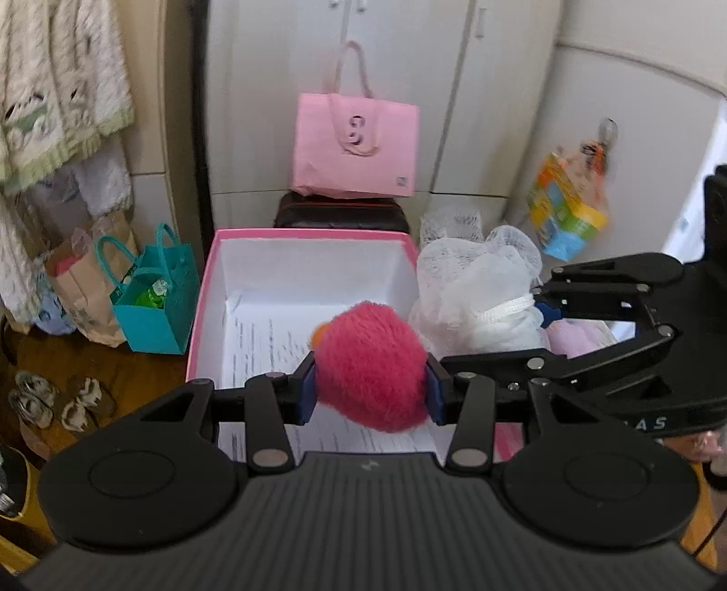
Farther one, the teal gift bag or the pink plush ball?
The teal gift bag is further away.
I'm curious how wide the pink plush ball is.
Looks like 4.4 centimeters.
